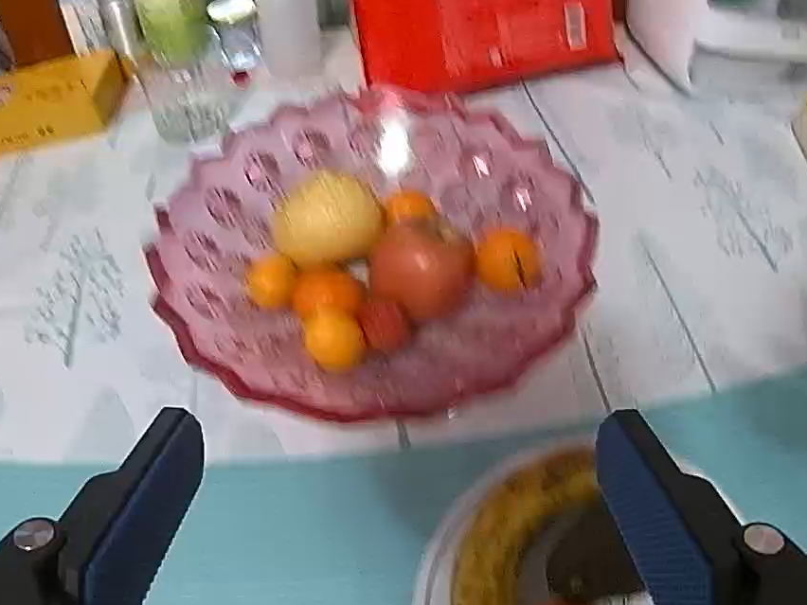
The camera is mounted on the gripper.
Q: Which is further into the scene, the pink bowl at (482, 174) or the yellow box at (66, 97)? Reply in plain English.
A: Comparing how far the pink bowl at (482, 174) and the yellow box at (66, 97) are from the camera, the farther is the yellow box.
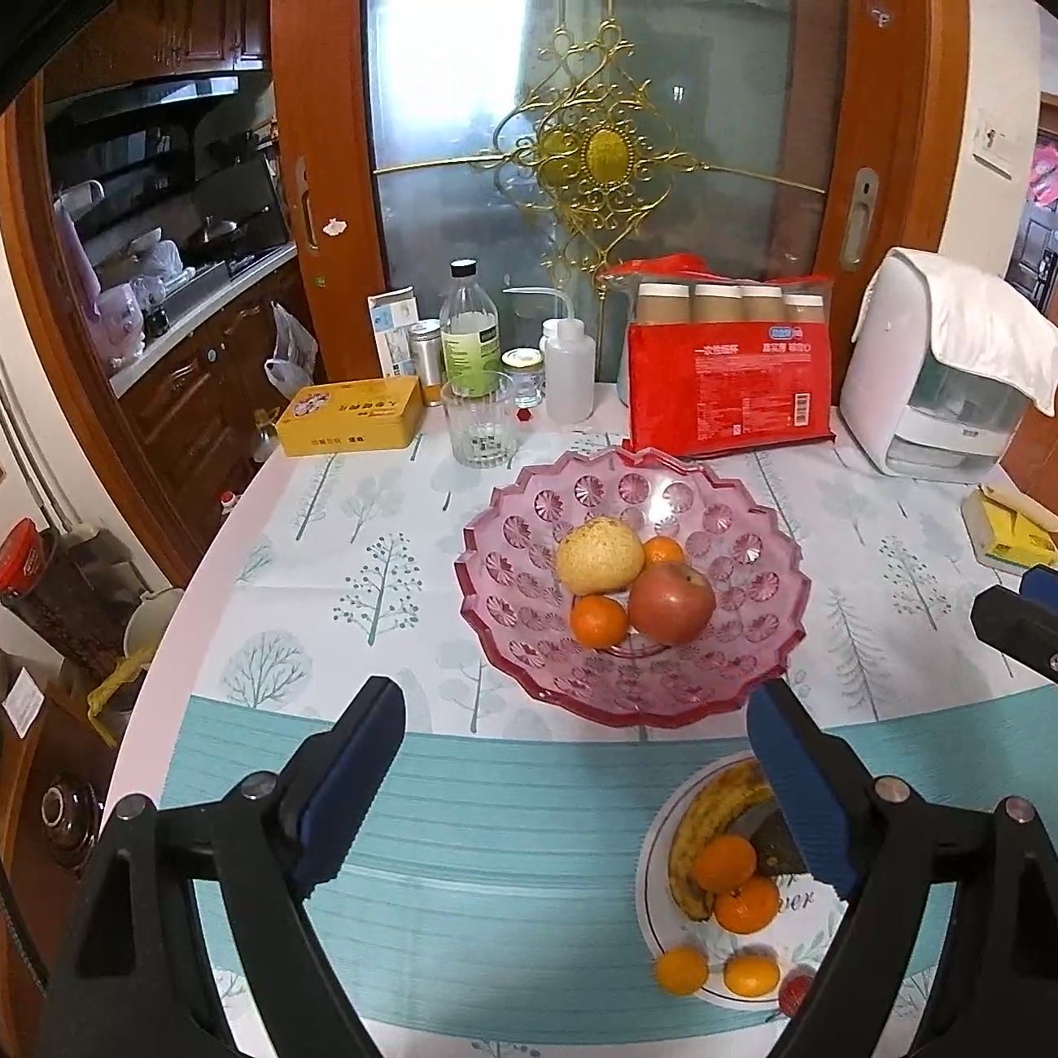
Q: Which is further into the scene, the apple at (670, 604) or the yellow fruit at (679, 971)? Reply in plain English.
A: Comparing how far the apple at (670, 604) and the yellow fruit at (679, 971) are from the camera, the farther is the apple.
